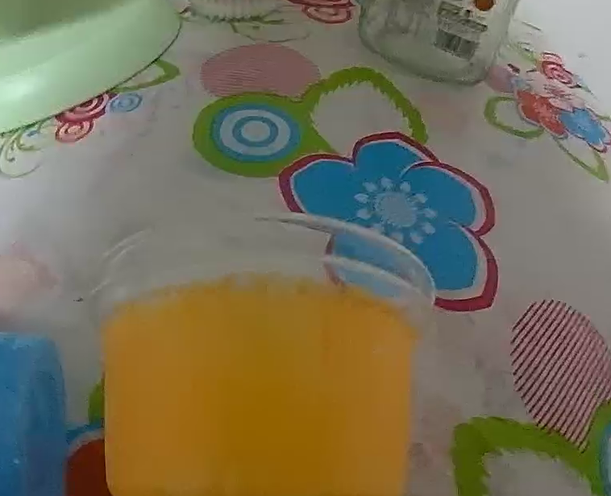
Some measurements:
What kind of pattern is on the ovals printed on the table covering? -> The pinkish ovals are filled with thin parallel stripes.
Quick sanity check: the flowered tablecloth at (525, 307) more than 9 in out from the camera? Return a boolean. -> False
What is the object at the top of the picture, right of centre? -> A clear glass jar or bottle
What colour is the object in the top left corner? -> Pale green
